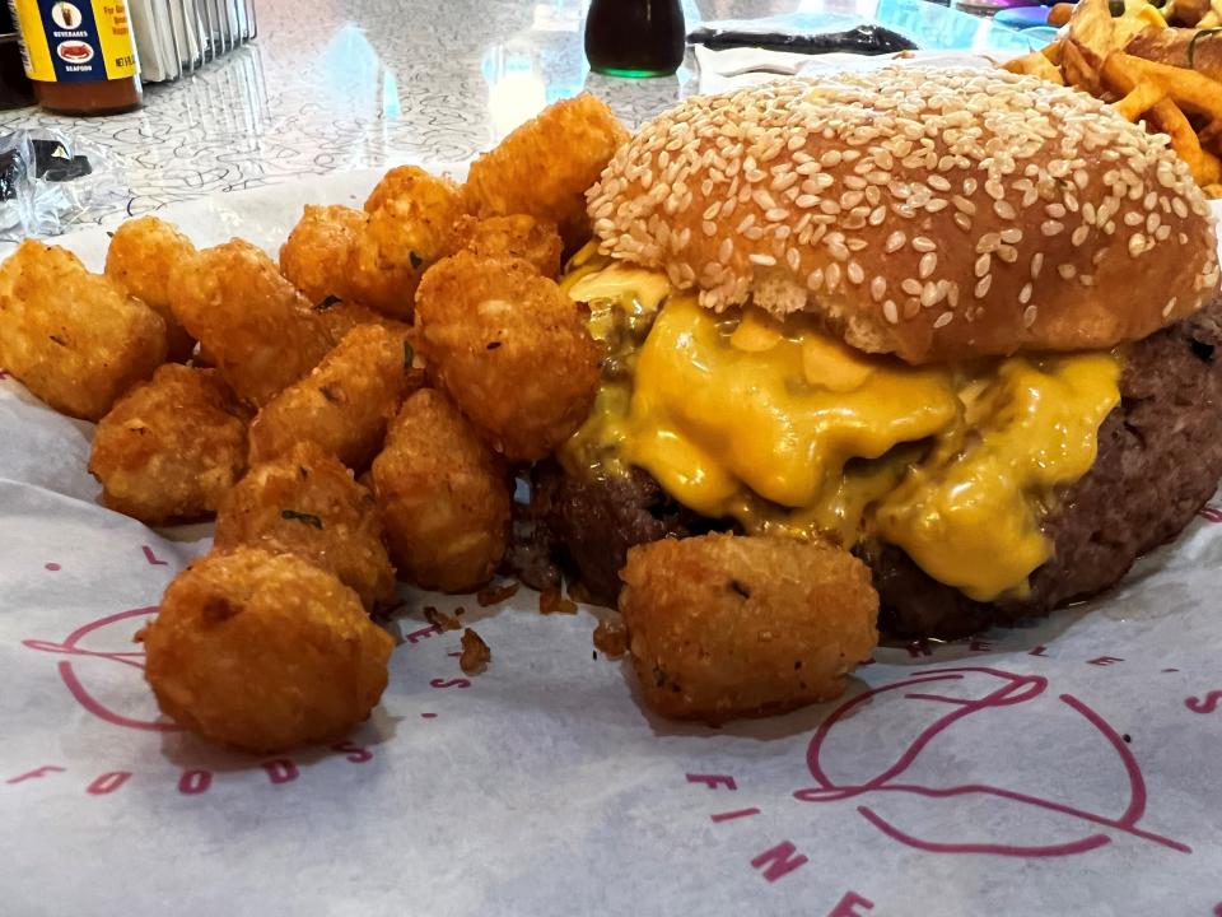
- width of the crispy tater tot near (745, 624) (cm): 3.3
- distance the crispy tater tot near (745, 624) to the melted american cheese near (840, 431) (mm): 33
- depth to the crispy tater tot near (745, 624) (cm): 20.5
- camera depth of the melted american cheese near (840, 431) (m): 0.218
